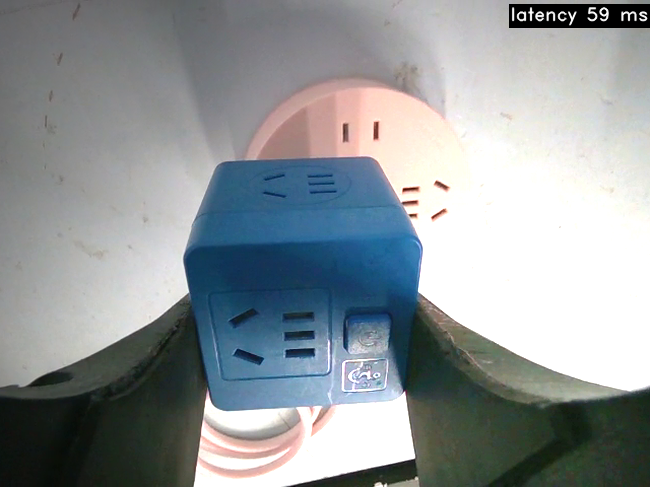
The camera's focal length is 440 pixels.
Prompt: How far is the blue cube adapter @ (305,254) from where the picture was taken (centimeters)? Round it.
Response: ~11cm.

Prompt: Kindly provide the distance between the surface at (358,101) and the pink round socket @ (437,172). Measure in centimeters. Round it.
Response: ~5cm.

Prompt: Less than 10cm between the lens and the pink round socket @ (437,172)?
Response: No.

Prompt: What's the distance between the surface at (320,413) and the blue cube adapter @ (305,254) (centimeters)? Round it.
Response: ~20cm.

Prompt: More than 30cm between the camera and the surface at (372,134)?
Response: No.

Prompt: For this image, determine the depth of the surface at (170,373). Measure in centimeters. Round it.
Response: ~10cm.

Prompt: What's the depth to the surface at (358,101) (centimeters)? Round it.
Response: ~17cm.

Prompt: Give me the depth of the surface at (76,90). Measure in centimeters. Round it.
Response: ~18cm.

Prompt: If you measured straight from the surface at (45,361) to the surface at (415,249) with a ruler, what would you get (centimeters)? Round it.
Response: ~22cm.

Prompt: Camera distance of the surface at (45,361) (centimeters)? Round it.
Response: ~23cm.

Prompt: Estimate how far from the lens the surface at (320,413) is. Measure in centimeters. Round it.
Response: ~28cm.

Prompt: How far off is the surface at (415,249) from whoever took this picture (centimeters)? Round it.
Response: ~11cm.

